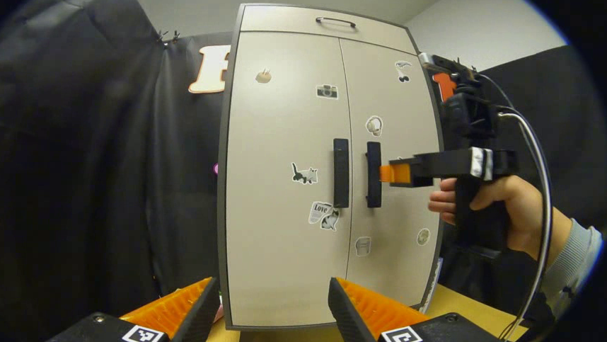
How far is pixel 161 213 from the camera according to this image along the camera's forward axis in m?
0.715

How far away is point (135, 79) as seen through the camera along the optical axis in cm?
60.1

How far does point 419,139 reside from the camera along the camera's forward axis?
480mm

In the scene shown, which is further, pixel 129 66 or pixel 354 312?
pixel 129 66

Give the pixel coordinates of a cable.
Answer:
(547, 207)

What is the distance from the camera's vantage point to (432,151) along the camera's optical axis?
0.486 m

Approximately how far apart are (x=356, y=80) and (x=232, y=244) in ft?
1.535

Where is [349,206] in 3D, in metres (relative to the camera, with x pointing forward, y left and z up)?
(0.432, -0.092, -0.077)

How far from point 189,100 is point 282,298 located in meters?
0.829

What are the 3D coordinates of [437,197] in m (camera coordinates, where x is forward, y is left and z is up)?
(0.263, -0.180, -0.037)

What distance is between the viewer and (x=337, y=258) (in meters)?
0.422

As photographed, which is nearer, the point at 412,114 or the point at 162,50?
the point at 412,114

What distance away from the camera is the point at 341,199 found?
396 mm

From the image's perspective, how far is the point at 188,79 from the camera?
78.3 centimetres

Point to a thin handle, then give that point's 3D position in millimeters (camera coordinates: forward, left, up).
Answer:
[335, 20], at (489, -105, 467)

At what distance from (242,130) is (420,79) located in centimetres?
48.7

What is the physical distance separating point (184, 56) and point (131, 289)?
1101 millimetres

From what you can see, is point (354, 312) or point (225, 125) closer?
point (354, 312)

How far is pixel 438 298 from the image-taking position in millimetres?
650
